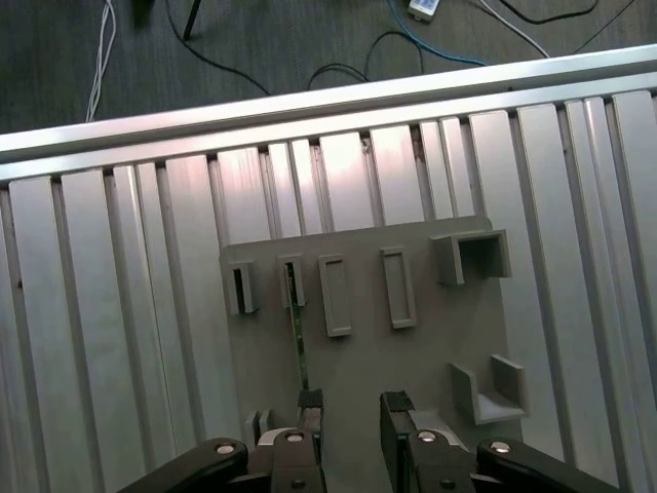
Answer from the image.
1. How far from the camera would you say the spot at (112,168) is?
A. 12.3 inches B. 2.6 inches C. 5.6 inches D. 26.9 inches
A. 12.3 inches
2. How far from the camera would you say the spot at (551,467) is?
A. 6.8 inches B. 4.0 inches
B. 4.0 inches
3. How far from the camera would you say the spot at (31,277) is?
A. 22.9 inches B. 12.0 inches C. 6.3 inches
B. 12.0 inches
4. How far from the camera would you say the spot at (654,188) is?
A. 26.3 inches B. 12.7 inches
B. 12.7 inches
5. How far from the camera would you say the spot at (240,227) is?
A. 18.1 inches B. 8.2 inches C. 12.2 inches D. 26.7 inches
C. 12.2 inches
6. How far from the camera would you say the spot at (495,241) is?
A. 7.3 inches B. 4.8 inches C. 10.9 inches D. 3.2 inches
C. 10.9 inches
